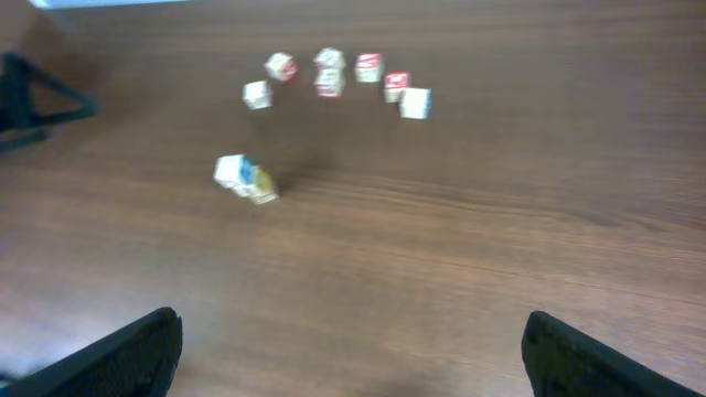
Does the pale block at x=415, y=105 measure less than 7 centimeters from side to side?
yes
If I'm looking through this camera, how far away is the pale block at x=415, y=105?
about 50.0 centimeters
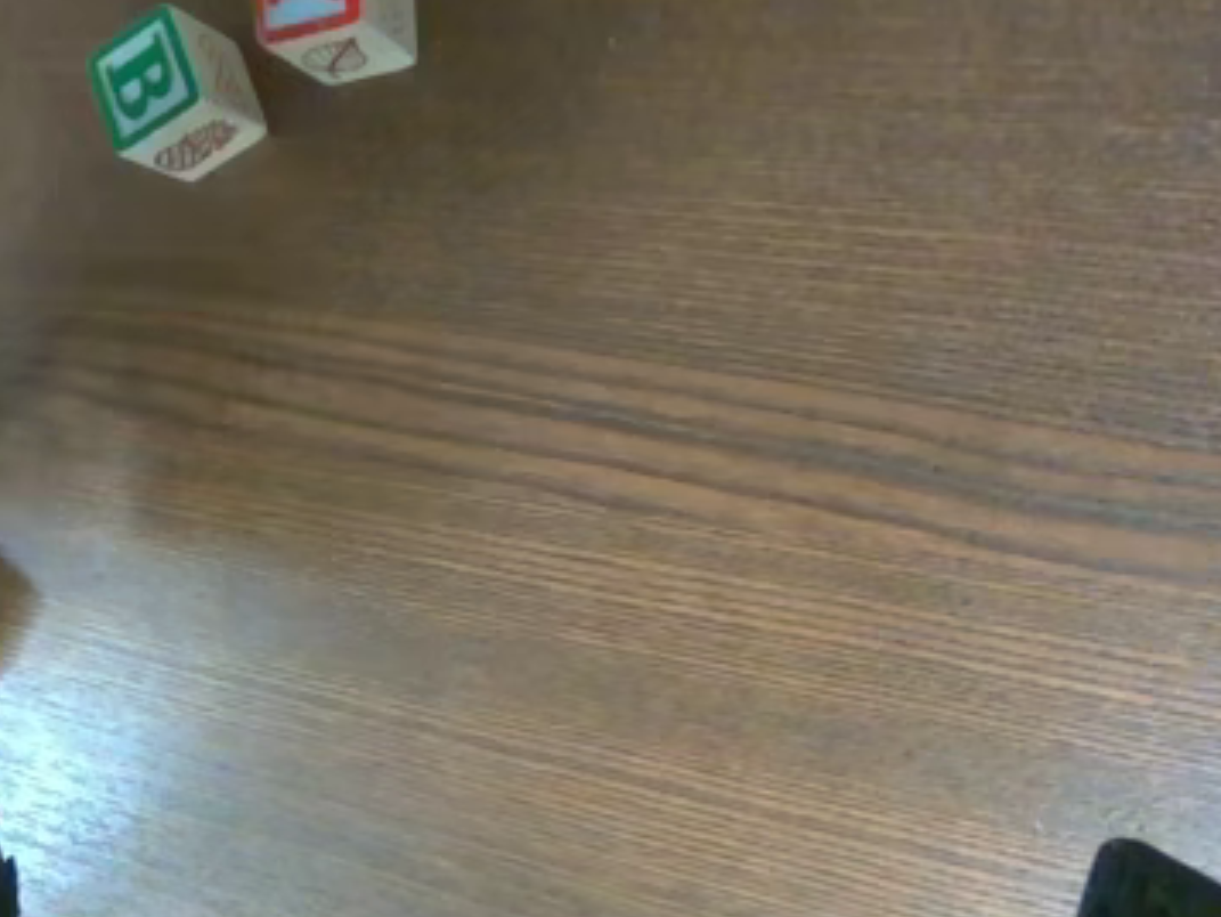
Does the green-faced cube at x=176, y=90 measure less than 6.6 centimeters from side to side?
yes
If I'm looking through this camera, how far away is the green-faced cube at x=176, y=90?
about 28.9 centimeters
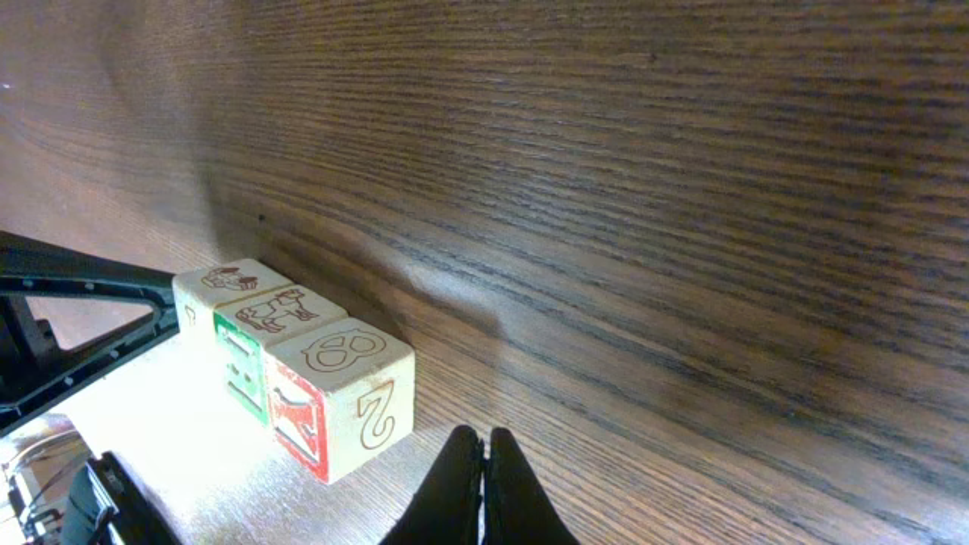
If I'm looking through this camera, how far away is the pale block at x=341, y=368?
about 13.1 centimeters
